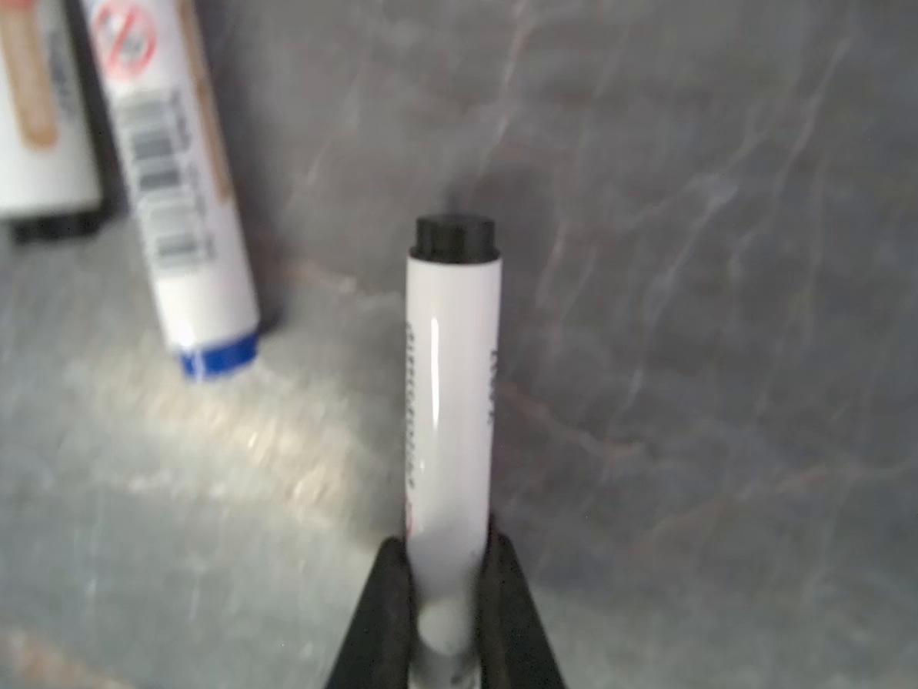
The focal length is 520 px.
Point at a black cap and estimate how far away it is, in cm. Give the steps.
Location: (469, 249)
Opposite edges: (416, 237), (494, 240)
Apparent size = √((494 − 416)² + (240 − 237)²) = 78 px
Actual size ≈ 1.1 cm
Depth = focal length × actual size ÷ apparent size = 520 × 1.1 ÷ 78 = 7.3 cm
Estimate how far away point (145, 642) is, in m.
0.108
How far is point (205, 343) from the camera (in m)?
0.080
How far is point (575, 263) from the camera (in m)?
0.085
